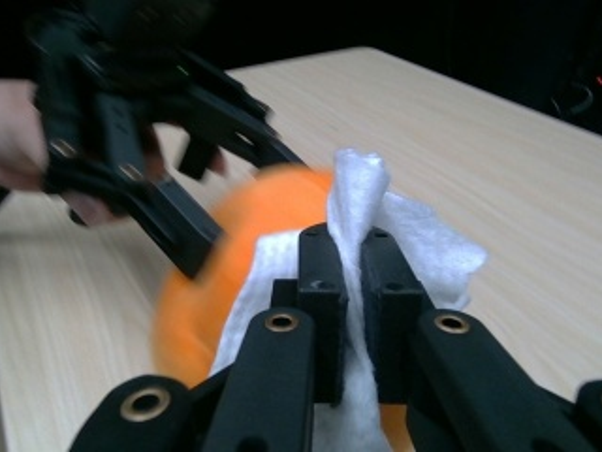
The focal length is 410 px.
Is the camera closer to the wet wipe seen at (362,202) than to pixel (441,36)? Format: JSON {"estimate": true}
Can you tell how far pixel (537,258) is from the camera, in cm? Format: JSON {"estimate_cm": 30.5}
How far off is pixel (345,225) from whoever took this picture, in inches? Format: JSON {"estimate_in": 3.9}
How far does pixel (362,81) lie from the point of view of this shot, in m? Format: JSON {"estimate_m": 0.587}
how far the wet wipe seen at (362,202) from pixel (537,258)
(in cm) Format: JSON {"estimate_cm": 26.4}
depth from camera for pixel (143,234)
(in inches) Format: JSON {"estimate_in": 12.2}
